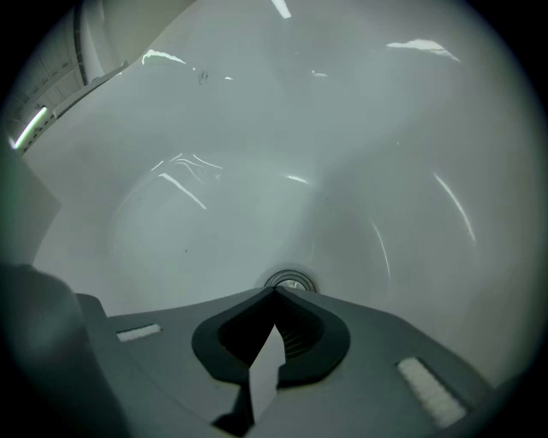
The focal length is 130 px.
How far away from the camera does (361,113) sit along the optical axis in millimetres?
120

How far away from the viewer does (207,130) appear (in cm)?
25.1
